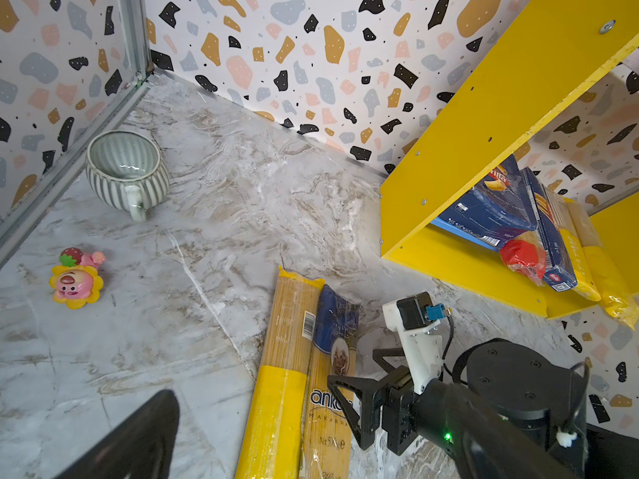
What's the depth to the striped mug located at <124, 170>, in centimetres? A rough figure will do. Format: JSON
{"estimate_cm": 42}

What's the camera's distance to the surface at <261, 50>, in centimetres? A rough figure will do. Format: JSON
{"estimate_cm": 57}

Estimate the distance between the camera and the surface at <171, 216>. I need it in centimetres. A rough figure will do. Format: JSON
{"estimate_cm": 44}

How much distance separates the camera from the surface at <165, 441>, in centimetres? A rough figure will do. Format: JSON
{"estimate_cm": 8}

